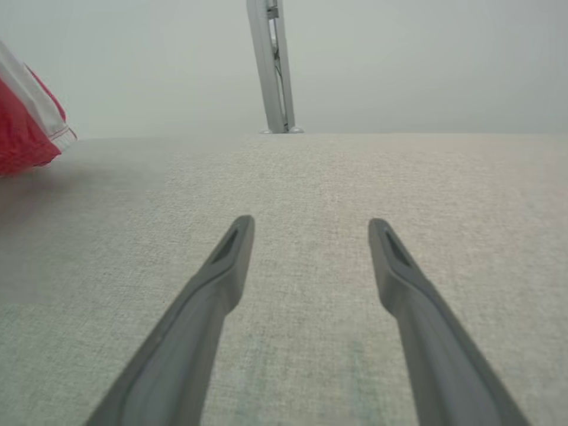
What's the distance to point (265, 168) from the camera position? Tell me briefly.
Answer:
The camera sees point (265, 168) at a depth of 30.1 centimetres.
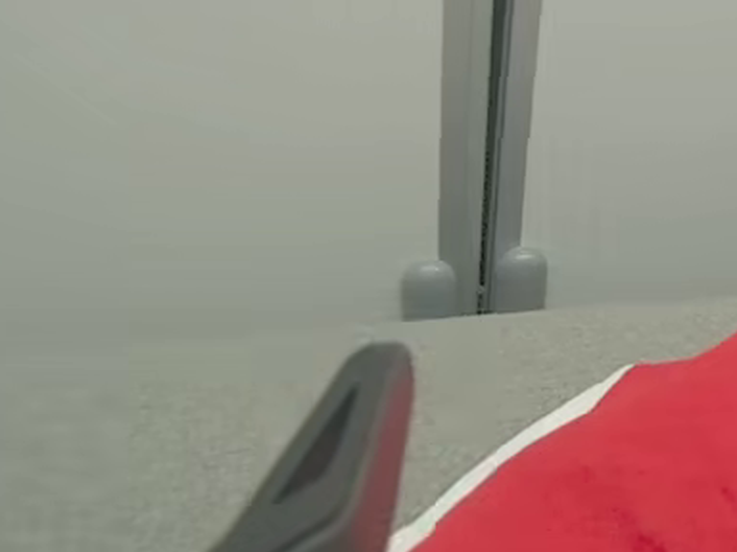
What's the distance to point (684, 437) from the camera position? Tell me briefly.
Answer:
The camera sees point (684, 437) at a depth of 22.3 centimetres.
